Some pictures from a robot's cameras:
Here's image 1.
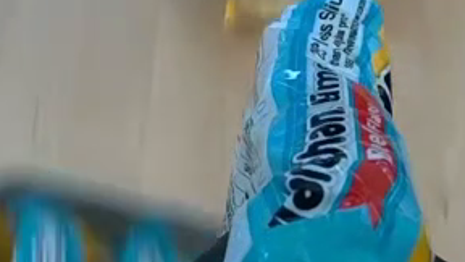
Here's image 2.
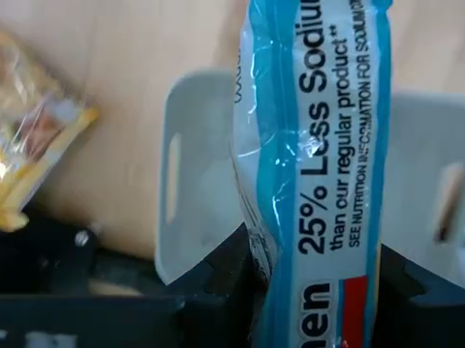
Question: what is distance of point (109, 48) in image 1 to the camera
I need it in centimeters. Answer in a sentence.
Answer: The photo places point (109, 48) in image 1 at a depth of 34.7 centimetres.

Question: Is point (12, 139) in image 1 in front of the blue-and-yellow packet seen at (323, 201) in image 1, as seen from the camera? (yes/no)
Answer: no

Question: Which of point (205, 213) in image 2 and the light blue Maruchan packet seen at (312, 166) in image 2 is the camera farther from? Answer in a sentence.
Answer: Of the pair point (205, 213) in image 2 and the light blue Maruchan packet seen at (312, 166) in image 2, the one farther out is point (205, 213) in image 2.

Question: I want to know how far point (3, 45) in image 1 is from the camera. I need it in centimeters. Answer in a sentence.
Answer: Seen from the camera, point (3, 45) in image 1 lies at a depth of 34.1 centimetres.

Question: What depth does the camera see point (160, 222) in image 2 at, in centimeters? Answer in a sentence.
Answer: From where the picture was taken, point (160, 222) in image 2 is about 27.6 centimetres away.

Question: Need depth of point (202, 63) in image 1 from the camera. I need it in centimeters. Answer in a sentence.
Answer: The distance from the camera to point (202, 63) in image 1 is 34.8 centimetres.

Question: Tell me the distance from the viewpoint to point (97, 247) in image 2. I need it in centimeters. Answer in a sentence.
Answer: Seen from the camera, point (97, 247) in image 2 lies at a depth of 28.3 centimetres.

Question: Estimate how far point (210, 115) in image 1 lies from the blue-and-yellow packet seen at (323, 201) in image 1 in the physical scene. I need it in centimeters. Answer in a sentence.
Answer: Measured point to point, the blue-and-yellow packet seen at (323, 201) in image 1 and point (210, 115) in image 1 are 26.3 centimetres apart.

